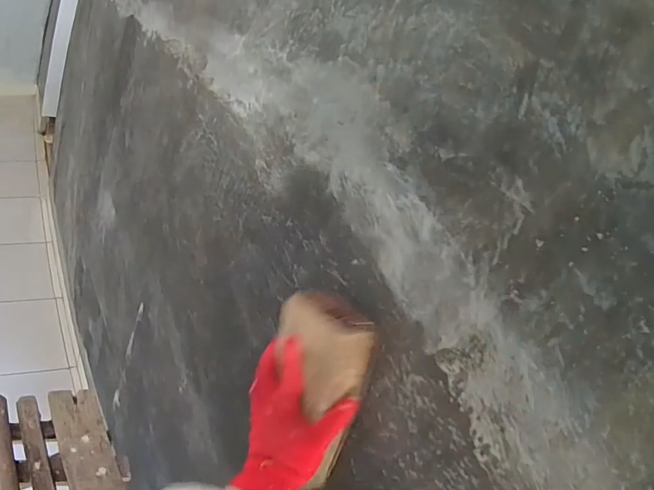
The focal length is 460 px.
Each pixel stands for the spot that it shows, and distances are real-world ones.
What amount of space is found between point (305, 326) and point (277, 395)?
3.13 inches

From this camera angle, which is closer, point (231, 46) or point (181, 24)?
point (231, 46)

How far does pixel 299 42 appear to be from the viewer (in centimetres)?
49.8

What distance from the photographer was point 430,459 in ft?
1.25

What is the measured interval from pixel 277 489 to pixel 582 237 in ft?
1.14

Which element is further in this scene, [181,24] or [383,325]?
[181,24]

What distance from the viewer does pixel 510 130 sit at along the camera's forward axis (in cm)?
31.6

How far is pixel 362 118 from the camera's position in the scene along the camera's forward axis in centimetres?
43.1

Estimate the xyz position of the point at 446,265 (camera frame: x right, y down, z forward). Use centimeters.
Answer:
(9.8, 1.6, 36.9)

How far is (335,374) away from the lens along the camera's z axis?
416 mm

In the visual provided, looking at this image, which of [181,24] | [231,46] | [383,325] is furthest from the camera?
[181,24]

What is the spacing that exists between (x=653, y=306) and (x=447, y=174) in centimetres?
19.3

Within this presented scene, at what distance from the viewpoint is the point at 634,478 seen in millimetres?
236

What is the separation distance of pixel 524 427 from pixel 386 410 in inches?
5.81

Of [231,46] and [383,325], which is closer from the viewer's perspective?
[383,325]

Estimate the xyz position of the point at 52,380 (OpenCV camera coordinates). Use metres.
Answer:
(-1.136, 0.572, 1.607)

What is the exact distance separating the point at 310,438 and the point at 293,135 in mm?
329

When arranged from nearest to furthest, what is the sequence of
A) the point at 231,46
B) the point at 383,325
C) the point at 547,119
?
1. the point at 547,119
2. the point at 383,325
3. the point at 231,46

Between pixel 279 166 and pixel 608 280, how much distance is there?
384 millimetres

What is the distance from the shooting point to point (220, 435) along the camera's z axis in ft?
2.25

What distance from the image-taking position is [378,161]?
0.42 m

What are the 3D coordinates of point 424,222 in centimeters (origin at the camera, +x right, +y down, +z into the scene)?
(8.3, -1.9, 38.6)

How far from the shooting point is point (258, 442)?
44.2 cm
